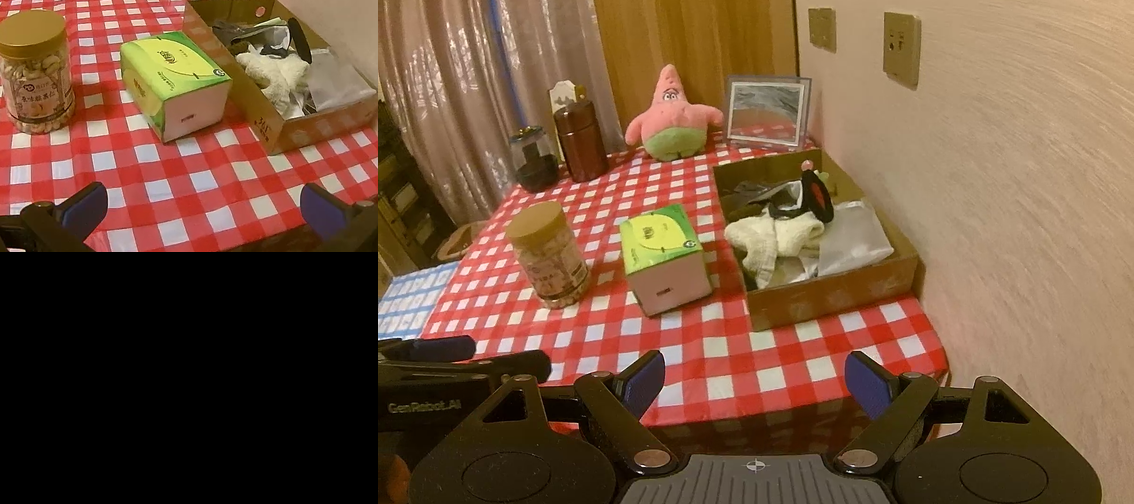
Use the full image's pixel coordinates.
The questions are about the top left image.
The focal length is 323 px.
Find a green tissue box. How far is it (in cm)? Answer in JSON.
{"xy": [177, 83], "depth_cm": 37.1}
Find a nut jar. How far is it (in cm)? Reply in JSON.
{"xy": [34, 72], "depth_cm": 33.5}
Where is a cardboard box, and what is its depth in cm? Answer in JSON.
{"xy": [271, 124], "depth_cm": 40.5}
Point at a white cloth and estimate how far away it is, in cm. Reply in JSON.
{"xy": [278, 72], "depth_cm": 44.9}
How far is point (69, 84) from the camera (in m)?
0.398
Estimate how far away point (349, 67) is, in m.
0.484
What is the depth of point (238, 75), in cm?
45.6
